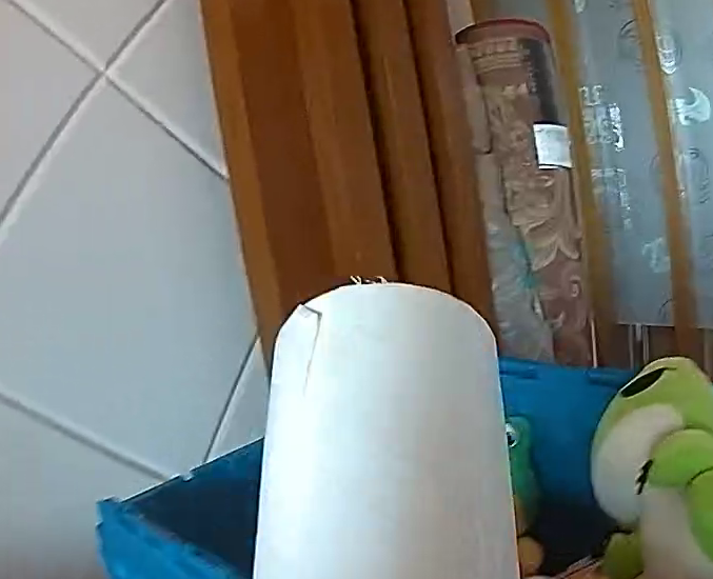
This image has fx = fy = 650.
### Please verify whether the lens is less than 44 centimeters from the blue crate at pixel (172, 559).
Yes

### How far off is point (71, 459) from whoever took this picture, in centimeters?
72.4 centimeters

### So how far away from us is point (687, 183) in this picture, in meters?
1.371 meters

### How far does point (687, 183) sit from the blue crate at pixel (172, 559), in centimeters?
141.2 centimeters

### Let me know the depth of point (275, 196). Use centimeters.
86.1 centimeters

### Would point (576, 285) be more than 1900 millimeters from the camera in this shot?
No

